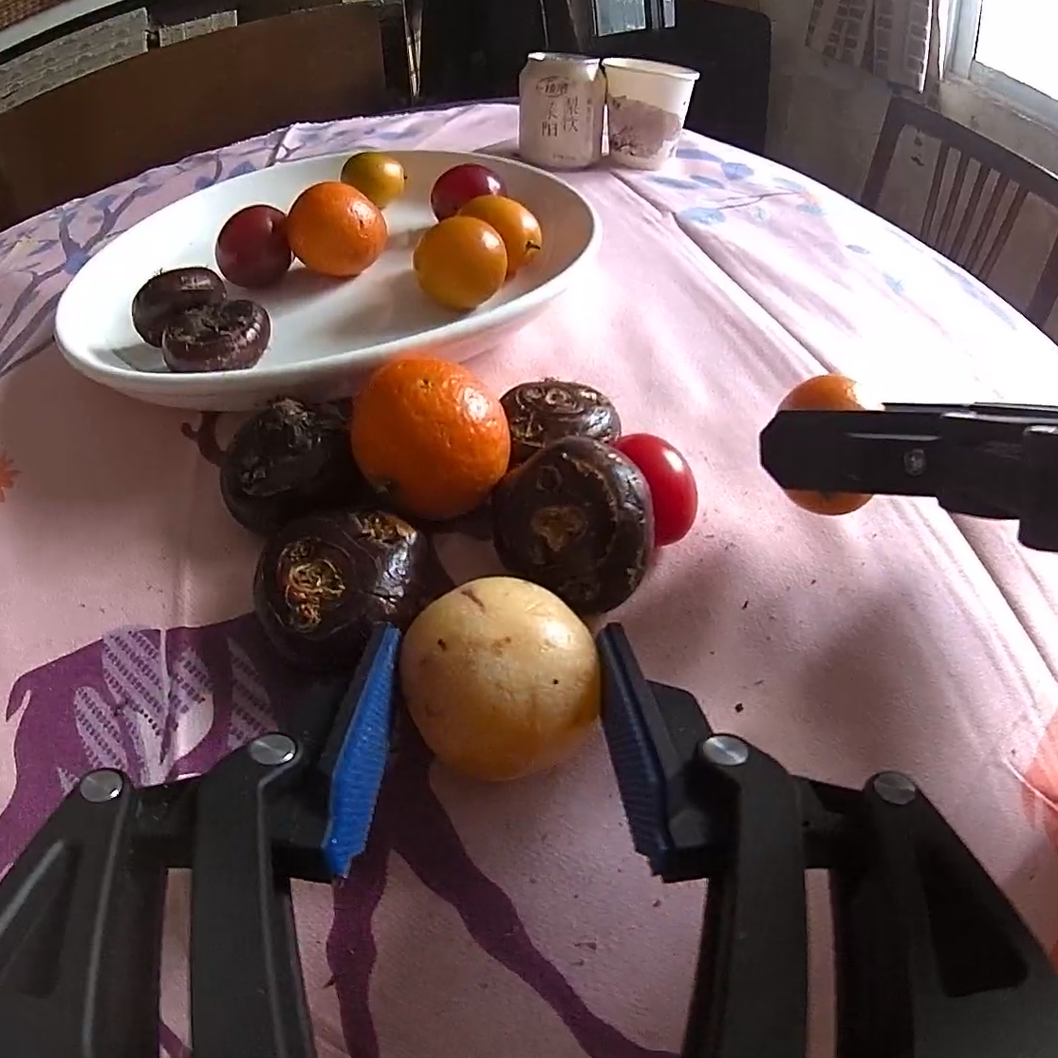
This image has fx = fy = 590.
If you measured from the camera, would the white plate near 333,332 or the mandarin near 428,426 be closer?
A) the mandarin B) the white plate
A

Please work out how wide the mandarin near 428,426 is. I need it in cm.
4 centimeters

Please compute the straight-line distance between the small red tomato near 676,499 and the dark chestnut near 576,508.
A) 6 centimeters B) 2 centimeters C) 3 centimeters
C

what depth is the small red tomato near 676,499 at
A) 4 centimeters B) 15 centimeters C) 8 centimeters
B

